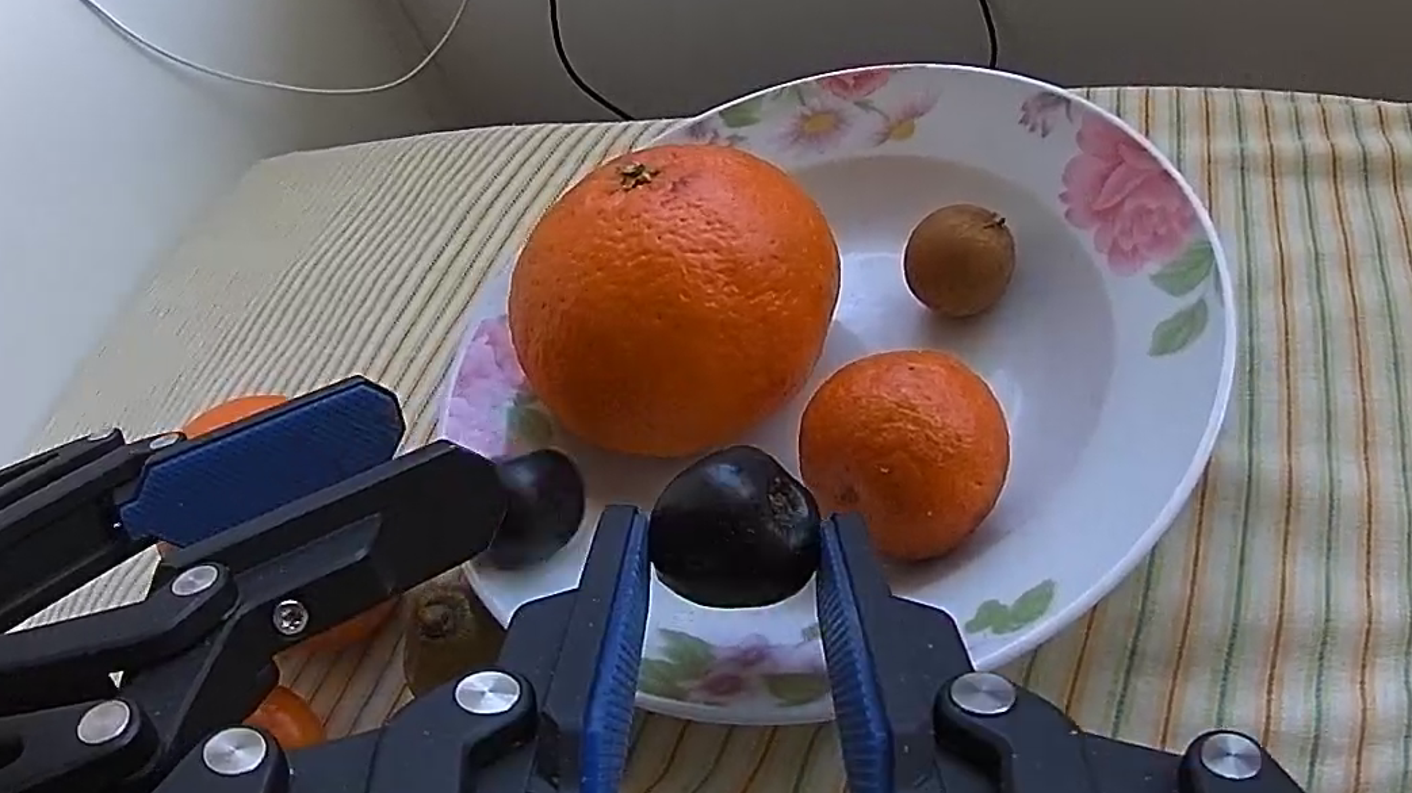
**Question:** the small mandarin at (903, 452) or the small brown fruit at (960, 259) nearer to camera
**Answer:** I'd say the small mandarin.

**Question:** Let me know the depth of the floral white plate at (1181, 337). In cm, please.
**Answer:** Depth: 14.1 cm.

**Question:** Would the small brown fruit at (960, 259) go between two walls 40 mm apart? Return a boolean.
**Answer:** True

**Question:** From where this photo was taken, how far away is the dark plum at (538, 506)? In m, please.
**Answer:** Approximately 0.153 m.

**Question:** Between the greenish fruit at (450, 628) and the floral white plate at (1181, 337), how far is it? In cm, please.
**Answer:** Looks like 15.4 cm.

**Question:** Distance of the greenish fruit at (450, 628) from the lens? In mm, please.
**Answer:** 154 mm from the camera.

